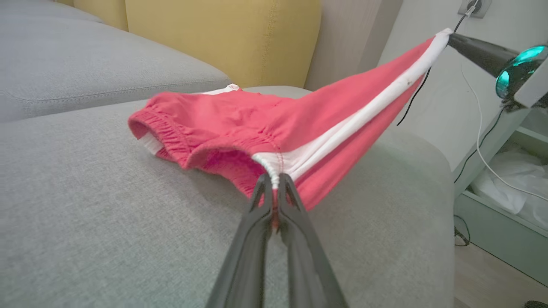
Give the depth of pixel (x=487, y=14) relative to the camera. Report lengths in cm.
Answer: Approx. 65.8cm.
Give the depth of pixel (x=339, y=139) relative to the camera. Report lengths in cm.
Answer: Approx. 12.3cm.
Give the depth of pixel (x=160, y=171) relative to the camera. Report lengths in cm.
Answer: Approx. 18.6cm.
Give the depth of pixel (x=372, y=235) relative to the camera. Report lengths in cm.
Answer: Approx. 19.4cm.
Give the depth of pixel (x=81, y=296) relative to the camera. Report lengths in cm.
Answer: Approx. 10.3cm.
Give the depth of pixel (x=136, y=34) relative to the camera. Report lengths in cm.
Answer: Approx. 115.1cm.
